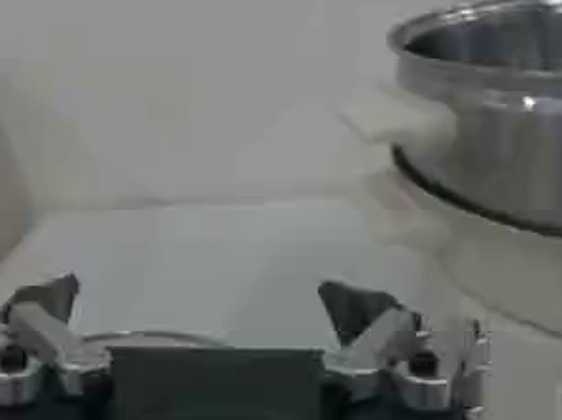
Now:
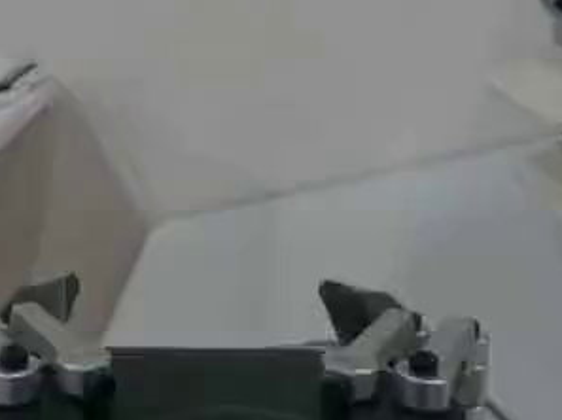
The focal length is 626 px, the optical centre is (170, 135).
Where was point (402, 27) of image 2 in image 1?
[297, 61]
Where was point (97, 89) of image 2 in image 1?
[6, 73]
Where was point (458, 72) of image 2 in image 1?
[342, 112]
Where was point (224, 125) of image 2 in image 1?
[122, 127]
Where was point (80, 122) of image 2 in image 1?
out of view
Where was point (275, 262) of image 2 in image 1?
[144, 259]
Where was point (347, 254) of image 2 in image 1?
[211, 260]
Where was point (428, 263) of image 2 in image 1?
[280, 276]
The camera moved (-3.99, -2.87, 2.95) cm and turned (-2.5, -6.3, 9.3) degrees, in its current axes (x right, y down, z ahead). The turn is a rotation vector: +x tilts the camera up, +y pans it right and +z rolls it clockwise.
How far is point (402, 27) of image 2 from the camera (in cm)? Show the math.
In image 1: (297, 61)
Lens distortion: small
Corrected for the turn = (297, 61) rotated by (2.5, 6.3, -9.3) degrees = (355, 5)
Parallax in x = 355 − 402 = -47 px
Pixels from centre = 355 − 170 = 185 px
Depth = (focal length × move right − pixels from centre × move ahead) ÷ parallax = (626 × (-3.99) − 185 × 2.95) ÷ (-47) = (-2497.74 − 545.75) ÷ (-47) = -3043.49 ÷ (-47) = 64.8 cm
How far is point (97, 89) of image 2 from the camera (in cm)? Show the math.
In image 1: (6, 73)
Lens distortion: small
Corrected for the turn = (6, 73) rotated by (2.5, 6.3, -9.3) degrees = (67, 68)
Parallax in x = 67 − 97 = -30 px
Pixels from centre = 67 − 170 = -103 px
Depth = (focal length × move right − pixels from centre × move ahead) ÷ parallax = (626 × (-3.99) − (-103) × 2.95) ÷ (-30) = (-2497.74 − (-303.85)) ÷ (-30) = -2193.89 ÷ (-30) = 73.1 cm
